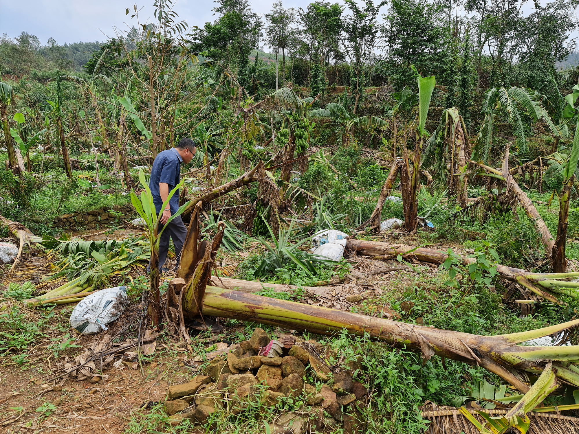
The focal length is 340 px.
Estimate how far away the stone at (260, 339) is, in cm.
244.7
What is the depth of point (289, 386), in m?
2.12
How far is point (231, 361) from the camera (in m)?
2.29
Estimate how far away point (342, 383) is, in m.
2.17
